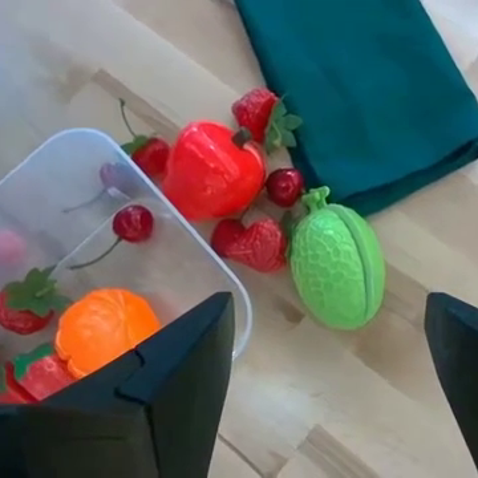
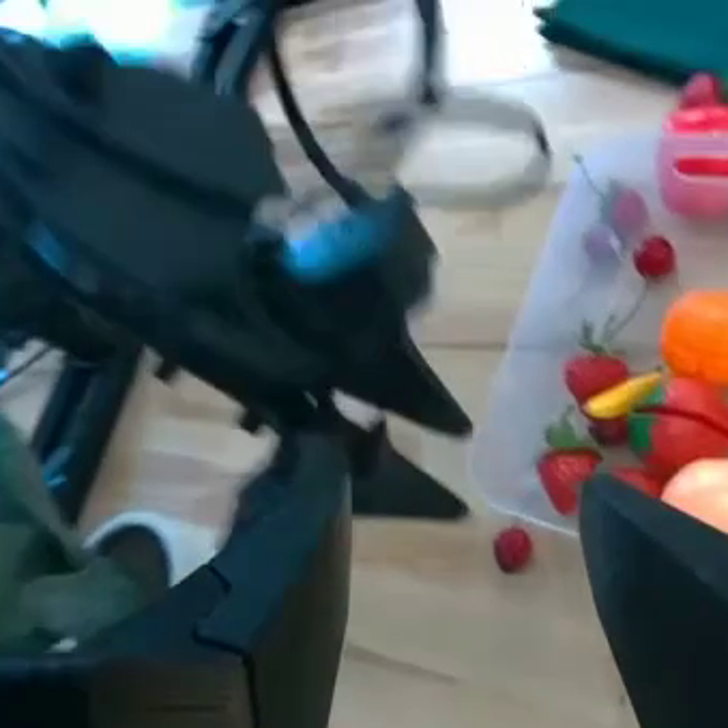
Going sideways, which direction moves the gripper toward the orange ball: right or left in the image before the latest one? Left
